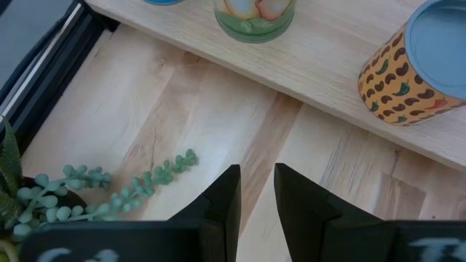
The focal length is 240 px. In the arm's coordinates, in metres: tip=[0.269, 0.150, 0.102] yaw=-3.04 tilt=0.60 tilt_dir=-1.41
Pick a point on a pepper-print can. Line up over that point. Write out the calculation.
Pepper-print can: at (411, 84)
Spot straight below the gripper: (252, 183)
Offset right in the image ≈ 0.089 m
Offset up in the image ≈ 0.050 m
Image right, in the arm's axes = (cos(yaw), sin(yaw)) = (cos(-3.04), sin(-3.04)) = (-0.995, -0.101)
Image up, in the arm's axes = (-sin(yaw), cos(yaw)) = (0.101, -0.995)
Move = offset right × image right + offset up × image up = 0.089 × (-0.995, -0.101) + 0.050 × (0.101, -0.995) = (-0.084, -0.059) m
New position = tip + move = (0.269, 0.150) + (-0.084, -0.059) = (0.185, 0.091) m
Distance to move = √((-0.084)² + (-0.059)²) = 0.103 m
Lined up before the move (within 0.02 m)? 0.103 ≥ 0.02, so no
